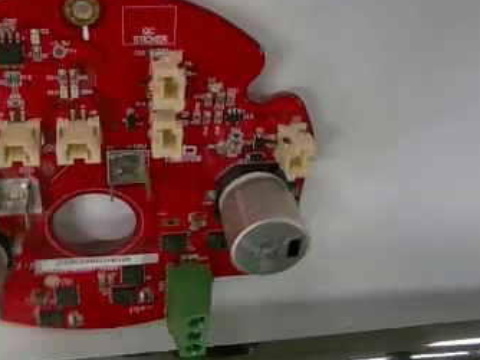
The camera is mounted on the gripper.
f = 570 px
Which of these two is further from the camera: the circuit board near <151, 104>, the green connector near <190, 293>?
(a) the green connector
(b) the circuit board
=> a
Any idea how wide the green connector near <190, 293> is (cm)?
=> 1.0 cm
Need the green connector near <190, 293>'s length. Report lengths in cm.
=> 2.3 cm
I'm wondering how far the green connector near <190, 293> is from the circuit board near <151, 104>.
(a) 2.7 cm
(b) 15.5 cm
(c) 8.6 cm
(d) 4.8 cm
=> d
